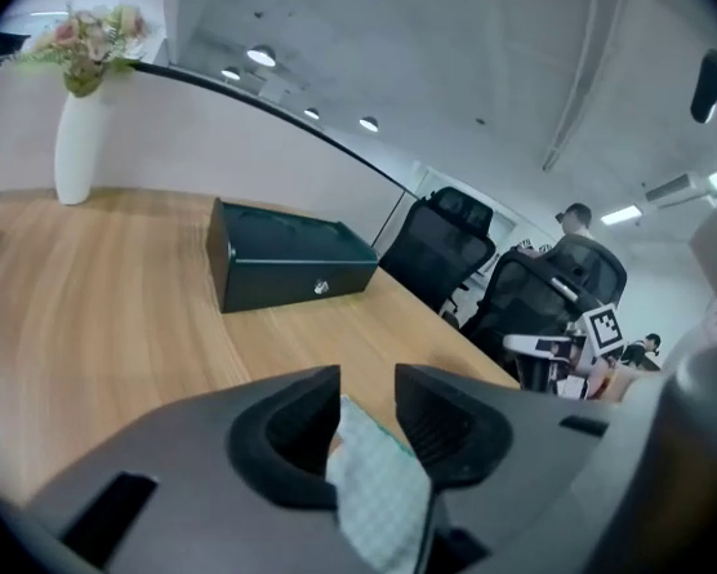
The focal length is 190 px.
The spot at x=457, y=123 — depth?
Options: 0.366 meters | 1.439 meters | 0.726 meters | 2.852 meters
2.852 meters
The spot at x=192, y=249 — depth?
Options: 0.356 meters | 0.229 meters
0.229 meters
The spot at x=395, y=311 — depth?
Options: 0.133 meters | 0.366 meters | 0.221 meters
0.366 meters
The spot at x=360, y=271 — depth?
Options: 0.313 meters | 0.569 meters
0.313 meters
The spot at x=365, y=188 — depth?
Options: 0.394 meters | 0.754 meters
0.754 meters
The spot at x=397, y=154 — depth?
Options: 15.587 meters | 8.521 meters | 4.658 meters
4.658 meters
